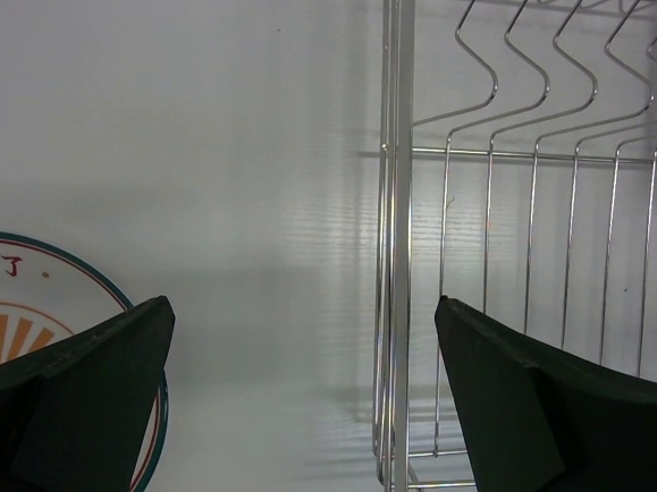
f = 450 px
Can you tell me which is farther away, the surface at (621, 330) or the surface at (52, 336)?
The surface at (621, 330).
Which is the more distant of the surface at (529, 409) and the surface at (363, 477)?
The surface at (363, 477).
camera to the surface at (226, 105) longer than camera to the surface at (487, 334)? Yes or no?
Yes.
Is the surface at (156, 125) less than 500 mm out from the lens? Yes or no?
Yes.
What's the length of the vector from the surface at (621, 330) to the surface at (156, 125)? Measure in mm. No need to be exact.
355 mm.
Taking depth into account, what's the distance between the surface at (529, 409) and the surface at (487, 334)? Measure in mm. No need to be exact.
24 mm.
